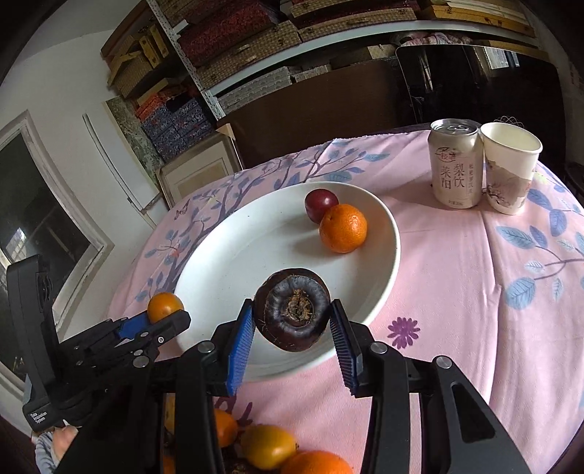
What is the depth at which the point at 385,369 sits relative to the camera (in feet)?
0.203

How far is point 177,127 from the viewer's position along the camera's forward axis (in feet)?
3.692

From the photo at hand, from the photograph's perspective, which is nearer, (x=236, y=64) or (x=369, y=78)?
(x=369, y=78)

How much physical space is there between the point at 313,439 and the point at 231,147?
46.15 inches

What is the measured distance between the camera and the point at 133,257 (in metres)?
1.132

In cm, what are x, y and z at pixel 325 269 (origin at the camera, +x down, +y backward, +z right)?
(2.1, -22.1, 3.1)

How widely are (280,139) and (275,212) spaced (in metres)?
0.839

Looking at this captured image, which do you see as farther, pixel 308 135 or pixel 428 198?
pixel 308 135

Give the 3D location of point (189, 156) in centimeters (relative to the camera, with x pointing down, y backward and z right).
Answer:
(-53.1, -111.9, -59.9)

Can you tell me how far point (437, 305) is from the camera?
0.150 meters

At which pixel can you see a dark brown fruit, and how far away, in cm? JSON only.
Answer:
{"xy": [293, 308], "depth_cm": 10.9}

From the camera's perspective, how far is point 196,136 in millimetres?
1159

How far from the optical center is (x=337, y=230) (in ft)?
0.676

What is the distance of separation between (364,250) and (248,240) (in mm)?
161

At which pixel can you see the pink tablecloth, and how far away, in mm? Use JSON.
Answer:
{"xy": [475, 274], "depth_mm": 147}

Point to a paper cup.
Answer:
[509,166]

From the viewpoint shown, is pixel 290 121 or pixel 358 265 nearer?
pixel 358 265

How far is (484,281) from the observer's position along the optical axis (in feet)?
0.452

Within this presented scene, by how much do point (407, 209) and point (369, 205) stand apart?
0.176ft

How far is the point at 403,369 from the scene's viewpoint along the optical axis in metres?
0.061

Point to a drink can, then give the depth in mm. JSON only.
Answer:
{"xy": [454, 168], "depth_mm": 171}
